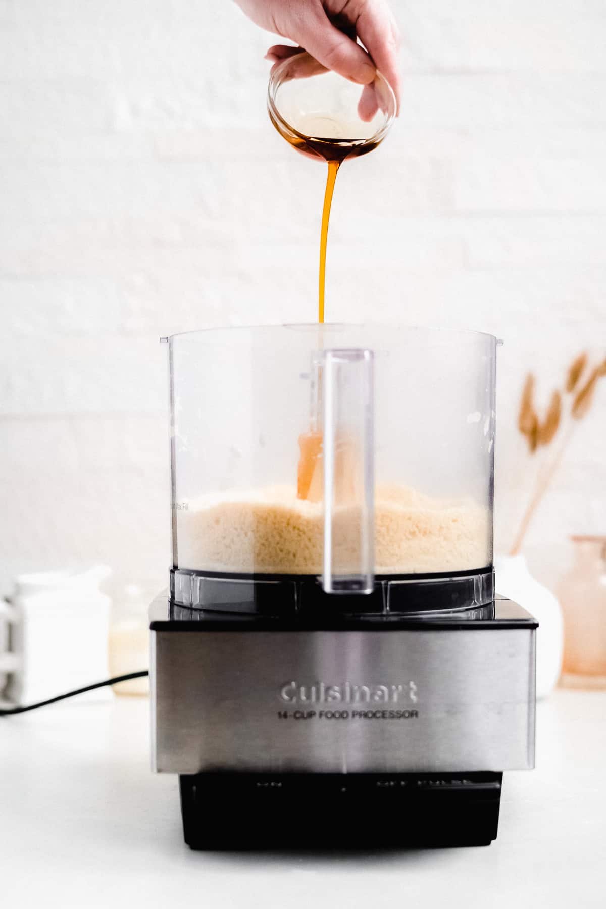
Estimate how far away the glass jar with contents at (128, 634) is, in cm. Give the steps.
Endpoints: (129, 584), (129, 697)
Real size ≈ 12.0 cm
Apparent size = 697 − 584 = 113 px
Focal length ≈ 860 px
Distance = focal length × real size / apparent size = 860 × 12.0 / 113 = 91.3 cm
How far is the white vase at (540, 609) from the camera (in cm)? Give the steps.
Endpoints: (498, 557), (550, 694)
Real size ≈ 15.2 cm
Apparent size = √((550 − 498)² + (694 − 557)²) = 147 px
Distance = focal length × real size / apparent size = 860 × 15.2 / 147 = 88.9 cm
